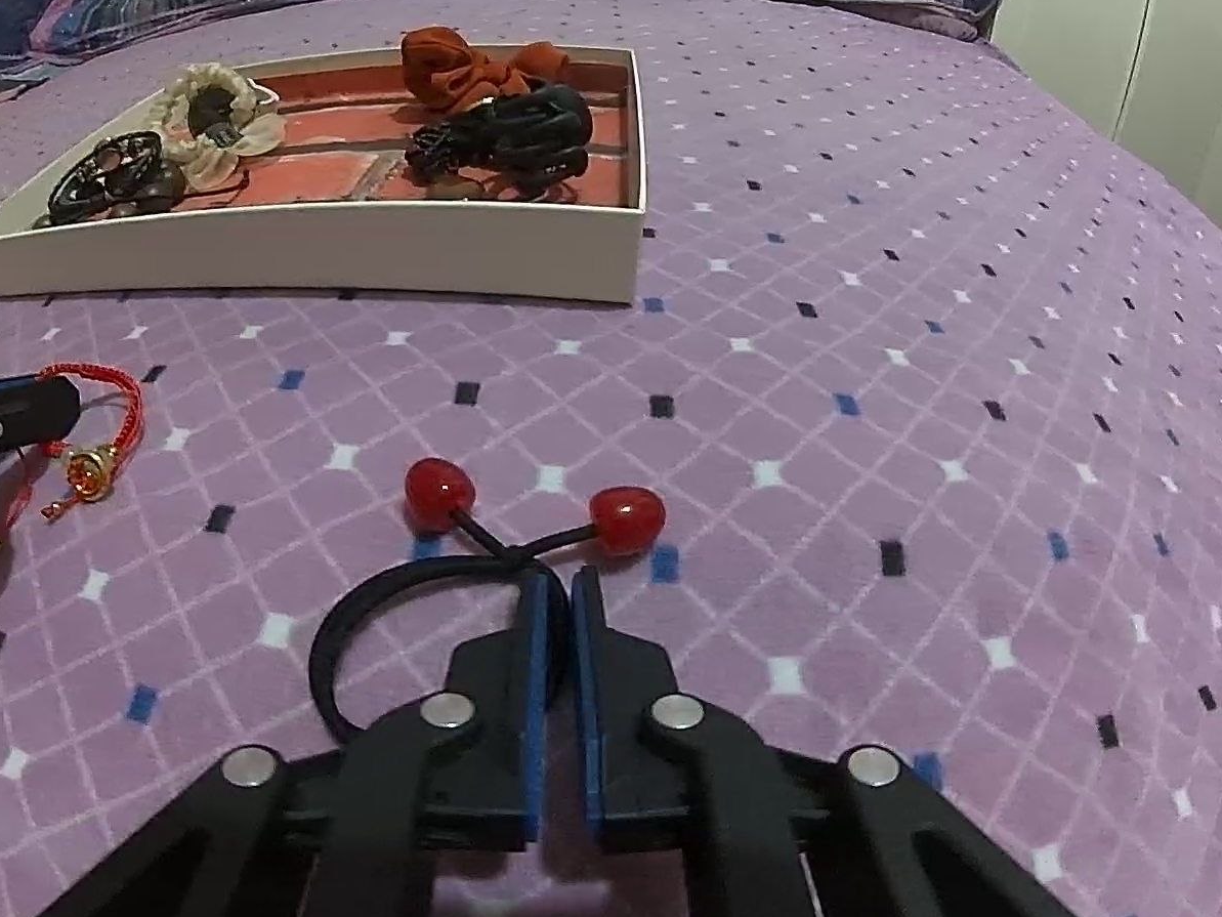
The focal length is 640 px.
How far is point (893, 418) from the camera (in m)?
0.161
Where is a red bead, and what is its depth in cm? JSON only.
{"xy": [628, 513], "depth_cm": 12.9}
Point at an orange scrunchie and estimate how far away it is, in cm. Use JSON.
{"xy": [446, 74], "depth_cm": 29.9}
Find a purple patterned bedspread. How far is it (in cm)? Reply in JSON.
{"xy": [923, 324], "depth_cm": 19.7}
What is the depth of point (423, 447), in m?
0.159
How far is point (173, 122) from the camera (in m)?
0.294
